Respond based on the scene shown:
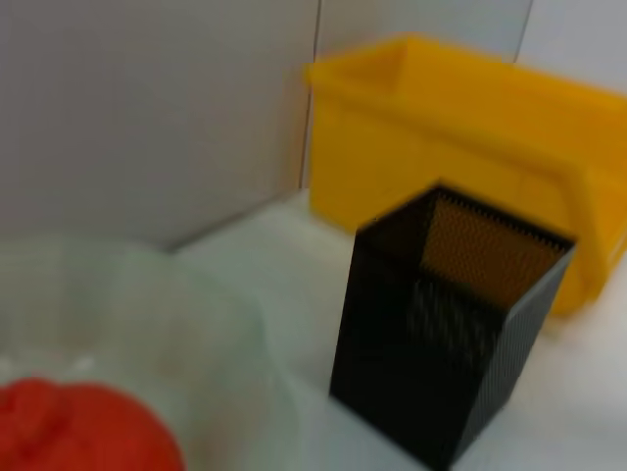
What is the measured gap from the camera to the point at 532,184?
338 millimetres

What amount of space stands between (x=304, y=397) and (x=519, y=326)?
122mm

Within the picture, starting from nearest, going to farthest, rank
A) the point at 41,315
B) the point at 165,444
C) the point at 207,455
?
the point at 165,444
the point at 207,455
the point at 41,315

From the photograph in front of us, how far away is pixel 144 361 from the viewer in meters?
0.31

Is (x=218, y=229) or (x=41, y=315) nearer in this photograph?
(x=41, y=315)

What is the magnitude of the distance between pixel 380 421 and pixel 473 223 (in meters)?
0.11

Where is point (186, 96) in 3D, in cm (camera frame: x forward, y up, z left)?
(36.4, 8.6, 7.3)

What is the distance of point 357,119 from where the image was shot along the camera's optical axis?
1.296 ft

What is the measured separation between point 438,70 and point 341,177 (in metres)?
0.14

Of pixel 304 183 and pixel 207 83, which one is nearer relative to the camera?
pixel 207 83

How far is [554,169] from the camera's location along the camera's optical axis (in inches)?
12.84

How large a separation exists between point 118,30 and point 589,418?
1.052 ft

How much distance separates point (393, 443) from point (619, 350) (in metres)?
0.17

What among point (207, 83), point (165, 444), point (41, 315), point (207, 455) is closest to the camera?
point (165, 444)

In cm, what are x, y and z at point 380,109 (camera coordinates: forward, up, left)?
(38.0, 8.2, -4.7)

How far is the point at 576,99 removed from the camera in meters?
0.44

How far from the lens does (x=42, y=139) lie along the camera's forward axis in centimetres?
30.4

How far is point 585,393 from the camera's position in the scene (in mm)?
336

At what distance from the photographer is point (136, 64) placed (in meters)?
0.33

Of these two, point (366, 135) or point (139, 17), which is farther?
point (366, 135)

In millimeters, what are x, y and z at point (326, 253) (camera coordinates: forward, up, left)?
(425, -11, -14)

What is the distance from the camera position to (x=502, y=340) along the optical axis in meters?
0.23

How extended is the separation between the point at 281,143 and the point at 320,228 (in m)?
0.07
